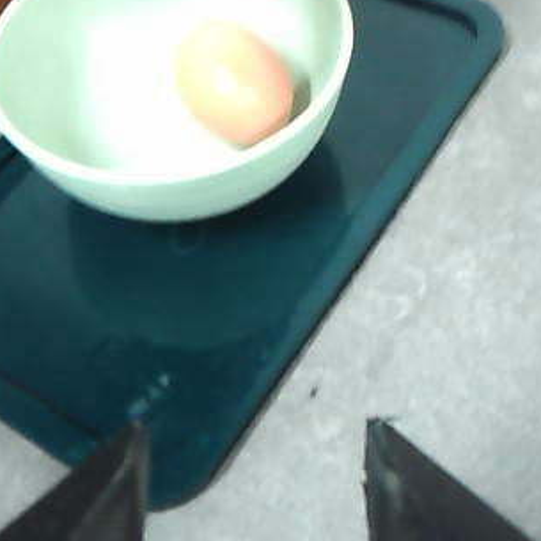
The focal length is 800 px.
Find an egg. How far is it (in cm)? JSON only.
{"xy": [235, 84], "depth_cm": 30.1}
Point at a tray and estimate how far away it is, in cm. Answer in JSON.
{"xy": [78, 320], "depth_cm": 29.7}
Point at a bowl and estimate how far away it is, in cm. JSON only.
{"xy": [78, 62], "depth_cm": 32.8}
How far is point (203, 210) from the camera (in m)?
0.279
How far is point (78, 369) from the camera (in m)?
0.285
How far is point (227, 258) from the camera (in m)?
0.307
